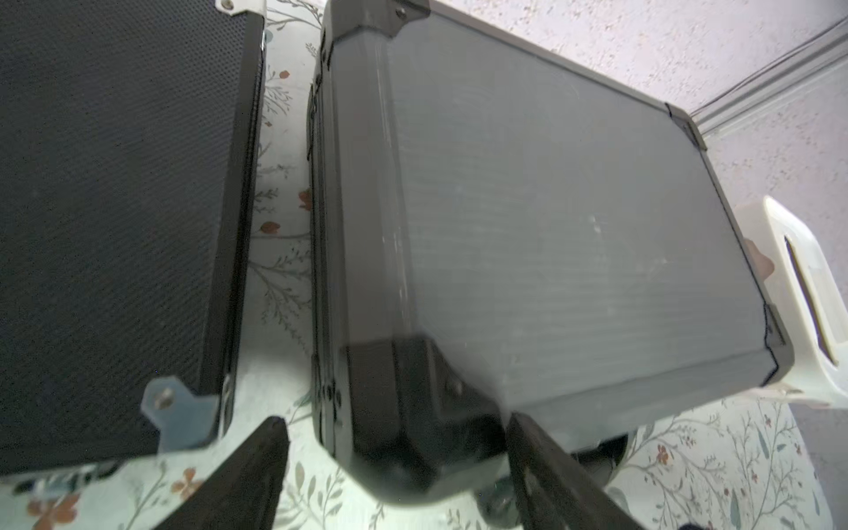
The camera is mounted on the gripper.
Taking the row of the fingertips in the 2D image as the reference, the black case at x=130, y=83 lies above it.
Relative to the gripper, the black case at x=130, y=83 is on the left.
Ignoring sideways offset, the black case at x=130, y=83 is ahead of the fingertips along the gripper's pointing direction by 0.071 metres.
